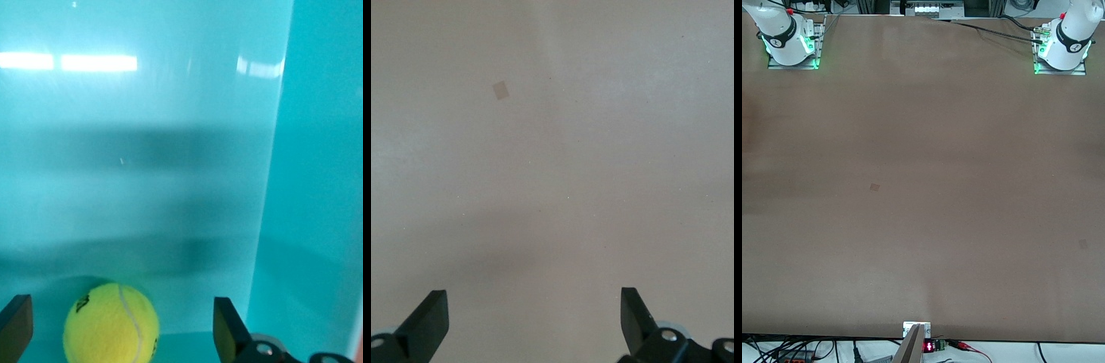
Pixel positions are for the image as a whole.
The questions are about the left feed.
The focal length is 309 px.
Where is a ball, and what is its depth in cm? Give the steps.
Location: (112, 331)
Opposite edges: (63, 332), (158, 332)
Size in pixels = 158 - 63 = 95 px
Physical size ≈ 6.4 cm
Distance from the camera = focal length * physical size / size in pixels = 309 * 6.4 / 95 = 20.8 cm
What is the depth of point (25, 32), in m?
0.186
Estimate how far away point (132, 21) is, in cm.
19.1
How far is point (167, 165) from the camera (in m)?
0.220
